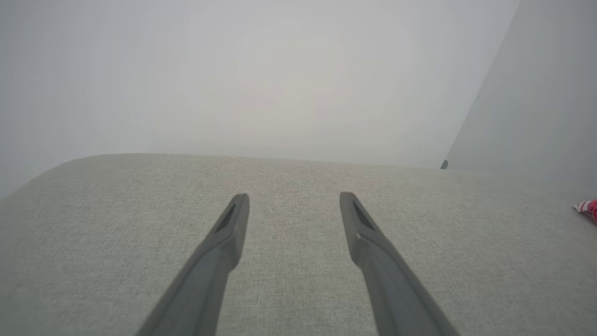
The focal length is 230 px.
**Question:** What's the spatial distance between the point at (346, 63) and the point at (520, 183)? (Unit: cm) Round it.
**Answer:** about 41 cm

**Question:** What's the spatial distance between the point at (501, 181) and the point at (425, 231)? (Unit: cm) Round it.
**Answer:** about 26 cm

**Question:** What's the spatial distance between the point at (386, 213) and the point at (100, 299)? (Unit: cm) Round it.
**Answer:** about 28 cm

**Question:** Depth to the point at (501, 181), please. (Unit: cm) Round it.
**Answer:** about 39 cm

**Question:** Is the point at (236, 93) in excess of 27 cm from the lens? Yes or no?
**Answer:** yes

